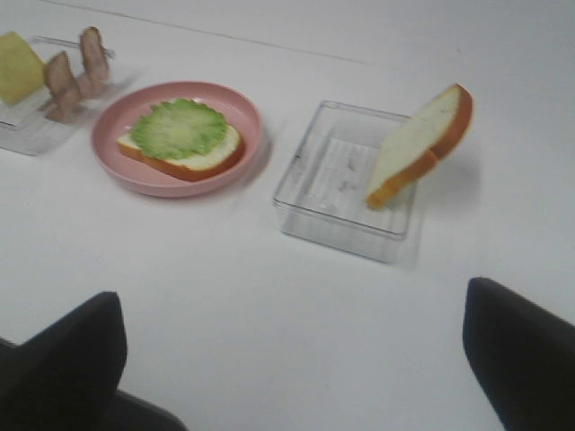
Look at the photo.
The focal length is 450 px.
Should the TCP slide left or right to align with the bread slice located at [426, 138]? right
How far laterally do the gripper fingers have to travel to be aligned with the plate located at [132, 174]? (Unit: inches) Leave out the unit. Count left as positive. 6.7
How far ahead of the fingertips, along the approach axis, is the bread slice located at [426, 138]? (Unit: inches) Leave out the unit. 13.1
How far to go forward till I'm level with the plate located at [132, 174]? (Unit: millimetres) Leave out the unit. 400
